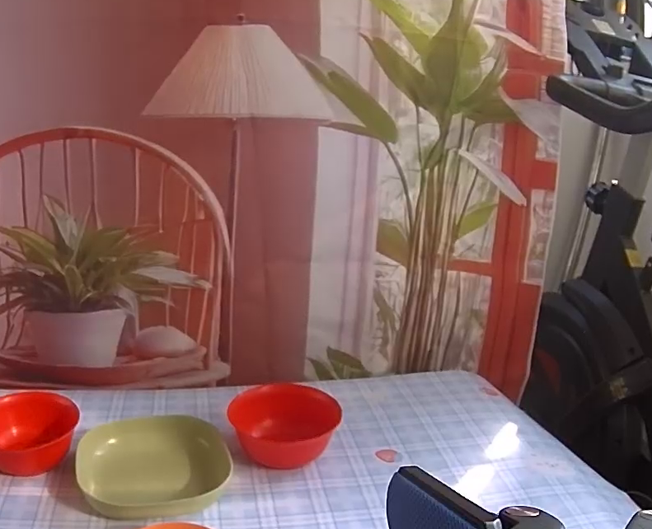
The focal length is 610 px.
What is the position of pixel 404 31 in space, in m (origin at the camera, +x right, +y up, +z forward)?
(0.119, 0.320, 0.810)

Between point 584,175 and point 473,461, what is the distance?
88.1cm

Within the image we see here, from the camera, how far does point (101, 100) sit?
735 mm

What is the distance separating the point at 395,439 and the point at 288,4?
1.817 ft

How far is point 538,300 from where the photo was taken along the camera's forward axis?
3.238 feet

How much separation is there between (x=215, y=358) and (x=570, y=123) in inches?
36.02

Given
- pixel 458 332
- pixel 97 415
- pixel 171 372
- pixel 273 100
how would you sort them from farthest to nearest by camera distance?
pixel 458 332, pixel 171 372, pixel 273 100, pixel 97 415

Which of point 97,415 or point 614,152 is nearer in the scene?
point 97,415

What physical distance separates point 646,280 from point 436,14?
0.509 m

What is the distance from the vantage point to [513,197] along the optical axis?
926 mm

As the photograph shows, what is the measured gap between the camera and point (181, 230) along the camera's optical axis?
81.8 cm

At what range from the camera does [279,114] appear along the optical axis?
0.802 metres

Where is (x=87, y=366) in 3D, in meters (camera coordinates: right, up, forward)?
(-0.342, -0.146, 0.837)

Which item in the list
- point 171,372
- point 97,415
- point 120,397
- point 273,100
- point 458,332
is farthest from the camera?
point 458,332

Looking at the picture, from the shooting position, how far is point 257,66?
77.3 centimetres

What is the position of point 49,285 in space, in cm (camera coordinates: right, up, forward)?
(-37.8, -2.5, 79.0)

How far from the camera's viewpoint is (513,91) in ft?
2.874

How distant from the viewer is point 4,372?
2.663ft

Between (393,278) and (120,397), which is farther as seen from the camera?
(393,278)

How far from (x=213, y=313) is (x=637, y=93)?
2.412 feet

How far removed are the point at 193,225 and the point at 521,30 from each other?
568 millimetres

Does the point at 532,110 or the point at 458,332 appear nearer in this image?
the point at 532,110

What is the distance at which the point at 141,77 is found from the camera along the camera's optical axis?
2.429ft
